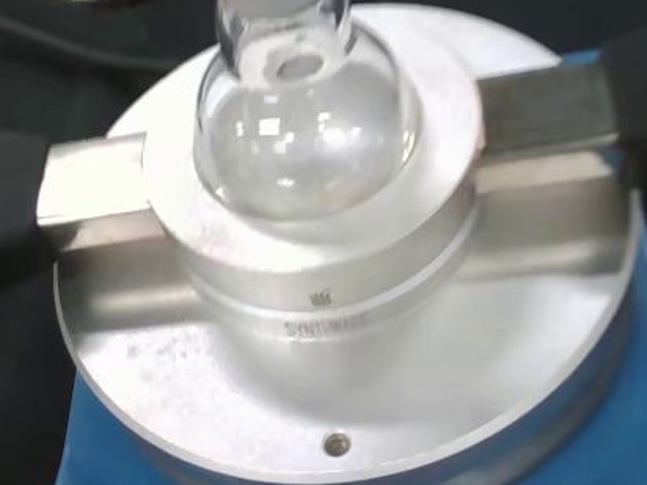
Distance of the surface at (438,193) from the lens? 21.2 centimeters
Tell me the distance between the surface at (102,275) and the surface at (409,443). 9.3 centimeters
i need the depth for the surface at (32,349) 33.6 centimeters
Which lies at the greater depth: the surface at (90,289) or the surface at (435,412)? the surface at (90,289)
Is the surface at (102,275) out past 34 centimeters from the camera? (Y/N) N
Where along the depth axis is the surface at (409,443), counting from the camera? 21.6 centimeters
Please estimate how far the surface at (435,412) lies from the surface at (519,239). 4.8 centimeters
